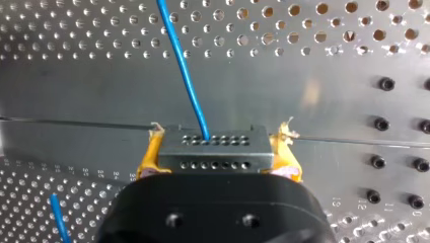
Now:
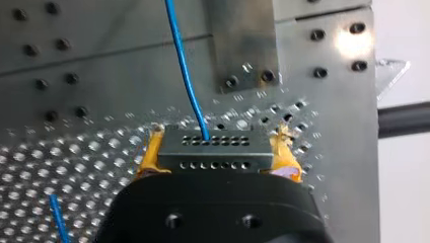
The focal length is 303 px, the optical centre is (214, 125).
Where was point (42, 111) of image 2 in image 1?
[360, 188]
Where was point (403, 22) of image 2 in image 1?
out of view
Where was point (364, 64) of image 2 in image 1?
out of view
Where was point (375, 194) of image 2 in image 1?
out of view
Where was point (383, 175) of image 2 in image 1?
out of view
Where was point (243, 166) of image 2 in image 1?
moved
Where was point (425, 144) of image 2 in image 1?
out of view
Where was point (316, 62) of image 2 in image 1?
out of view
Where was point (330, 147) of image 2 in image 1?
out of view
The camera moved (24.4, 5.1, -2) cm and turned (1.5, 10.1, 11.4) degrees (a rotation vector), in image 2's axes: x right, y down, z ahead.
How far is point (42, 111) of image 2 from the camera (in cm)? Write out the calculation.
Same point in image 1: (360, 188)
Lens distortion: small
Without the rotation = (360, 188) rotated by (-1.5, -10.1, -11.4) degrees = (309, 169)
Shift in x = 309 - 42 = 267 px
Pixels from centre = 309 - 214 = 95 px
Depth = (focal length × move right - pixels from centre × move ahead) / shift = (303 × 24.4 - 95 × (-2)) / 267 = (7393.2 - (-190)) / 267 = 7583.2 / 267 = 28.4 cm
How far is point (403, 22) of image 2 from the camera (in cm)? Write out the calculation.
Same point in image 1: out of view, so can't triangulate
Estimated depth ≈ 26.3 cm
